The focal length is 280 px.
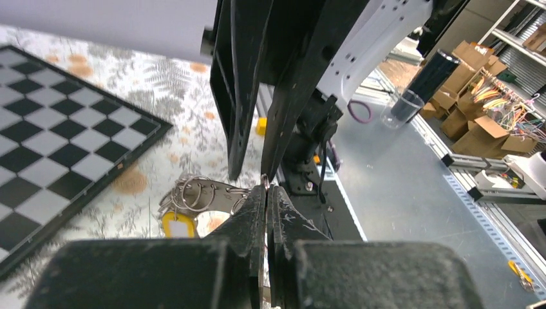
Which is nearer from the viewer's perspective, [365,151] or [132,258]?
[132,258]

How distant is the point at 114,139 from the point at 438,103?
11.861 ft

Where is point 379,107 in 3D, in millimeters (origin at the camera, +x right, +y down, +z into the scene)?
(326, -154, 854)

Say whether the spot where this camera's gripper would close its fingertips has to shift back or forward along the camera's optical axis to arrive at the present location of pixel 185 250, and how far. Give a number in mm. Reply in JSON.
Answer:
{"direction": "back", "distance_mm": 117}

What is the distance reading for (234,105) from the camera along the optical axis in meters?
0.157

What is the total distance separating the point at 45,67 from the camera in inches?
18.18

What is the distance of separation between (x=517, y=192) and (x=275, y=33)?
34.64 inches

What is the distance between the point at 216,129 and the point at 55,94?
25.8 cm

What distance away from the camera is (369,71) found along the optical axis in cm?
42.2

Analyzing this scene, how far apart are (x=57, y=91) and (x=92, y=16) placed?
237mm

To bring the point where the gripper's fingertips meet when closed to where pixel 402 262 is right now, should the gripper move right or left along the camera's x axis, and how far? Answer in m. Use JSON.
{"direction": "right", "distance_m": 0.017}

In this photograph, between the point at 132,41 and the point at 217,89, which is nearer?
the point at 217,89

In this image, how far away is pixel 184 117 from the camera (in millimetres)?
526

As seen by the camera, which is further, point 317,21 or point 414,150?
point 414,150

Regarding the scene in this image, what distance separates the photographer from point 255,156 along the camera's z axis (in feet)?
1.704

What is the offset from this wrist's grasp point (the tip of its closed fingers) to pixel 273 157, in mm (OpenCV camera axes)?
(2, -19, 7)

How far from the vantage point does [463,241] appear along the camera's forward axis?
550 millimetres

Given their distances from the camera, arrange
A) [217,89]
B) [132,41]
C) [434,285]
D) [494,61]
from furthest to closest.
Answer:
1. [494,61]
2. [132,41]
3. [217,89]
4. [434,285]

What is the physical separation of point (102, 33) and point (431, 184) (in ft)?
2.701

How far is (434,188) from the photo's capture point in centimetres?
64.6

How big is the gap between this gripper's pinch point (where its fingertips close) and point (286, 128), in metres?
0.036

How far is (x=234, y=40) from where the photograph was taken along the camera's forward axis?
13.3 cm

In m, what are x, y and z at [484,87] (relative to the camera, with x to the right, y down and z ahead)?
(2.354, -0.780, 3.065)

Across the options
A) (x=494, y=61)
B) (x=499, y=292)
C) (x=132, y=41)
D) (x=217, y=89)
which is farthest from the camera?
(x=494, y=61)

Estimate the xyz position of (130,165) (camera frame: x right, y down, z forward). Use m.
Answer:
(-0.207, 0.011, 0.395)

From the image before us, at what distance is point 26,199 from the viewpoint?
0.311m

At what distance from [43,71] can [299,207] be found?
1.584 feet
